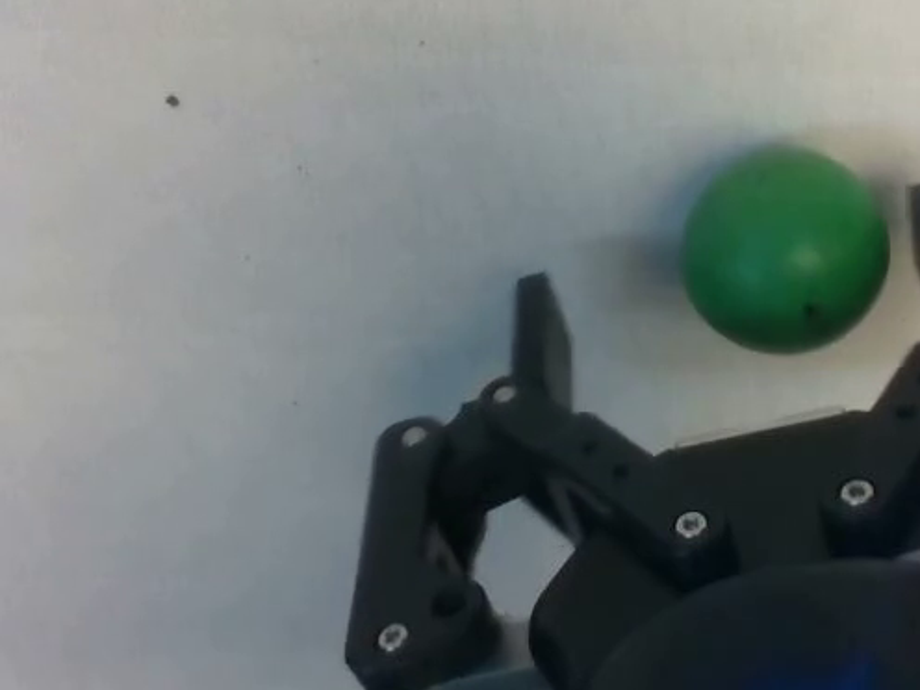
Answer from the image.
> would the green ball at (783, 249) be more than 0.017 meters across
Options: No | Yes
Yes
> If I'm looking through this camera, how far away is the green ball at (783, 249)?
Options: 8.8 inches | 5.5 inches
8.8 inches
